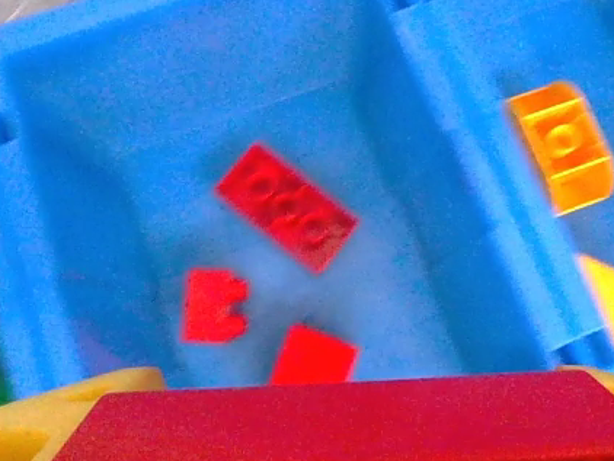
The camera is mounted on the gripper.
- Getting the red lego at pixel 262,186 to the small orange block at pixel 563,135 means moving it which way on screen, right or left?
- right
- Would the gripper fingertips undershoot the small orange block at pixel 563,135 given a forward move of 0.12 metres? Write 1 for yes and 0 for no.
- 1
